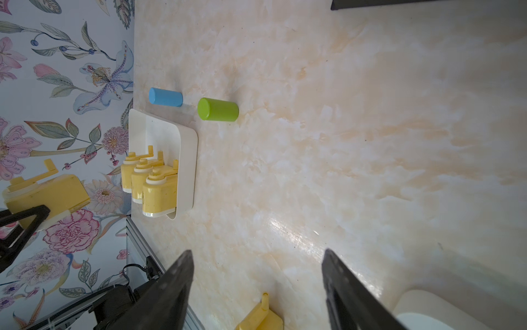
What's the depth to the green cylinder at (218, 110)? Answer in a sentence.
The green cylinder at (218, 110) sits about 10.4 inches away.
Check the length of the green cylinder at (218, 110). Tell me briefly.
About 2.4 inches, I think.
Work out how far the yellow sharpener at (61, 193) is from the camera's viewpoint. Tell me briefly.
Roughly 12.2 inches.
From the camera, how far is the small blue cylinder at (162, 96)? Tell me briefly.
14.2 inches.
